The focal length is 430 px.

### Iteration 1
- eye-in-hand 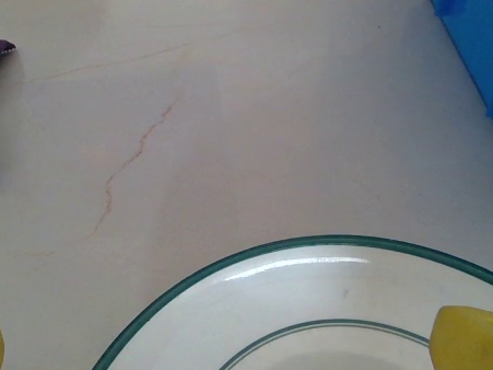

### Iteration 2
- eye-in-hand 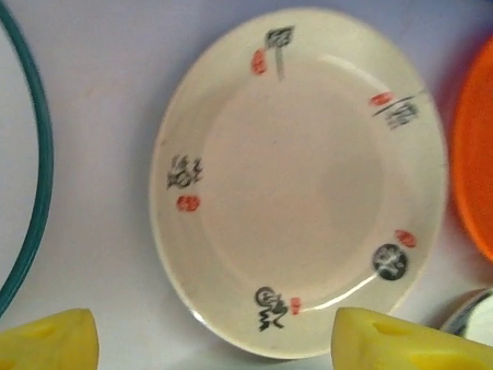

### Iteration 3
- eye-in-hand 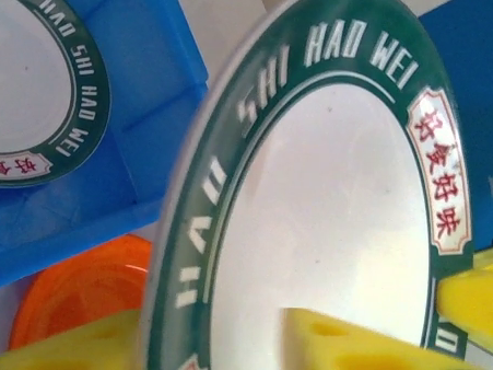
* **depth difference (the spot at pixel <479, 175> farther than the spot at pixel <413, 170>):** 45.1 centimetres
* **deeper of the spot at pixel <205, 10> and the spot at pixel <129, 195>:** the spot at pixel <205, 10>
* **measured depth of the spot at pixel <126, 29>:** 30.9 centimetres
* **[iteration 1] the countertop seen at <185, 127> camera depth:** 24.2 centimetres
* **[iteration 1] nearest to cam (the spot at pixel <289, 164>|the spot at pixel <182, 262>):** the spot at pixel <182, 262>
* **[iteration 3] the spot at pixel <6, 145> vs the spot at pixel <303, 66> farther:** the spot at pixel <6, 145>
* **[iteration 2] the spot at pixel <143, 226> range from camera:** 17.5 centimetres
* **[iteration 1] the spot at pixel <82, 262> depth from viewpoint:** 18.8 centimetres
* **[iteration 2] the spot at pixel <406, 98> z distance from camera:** 22.4 centimetres
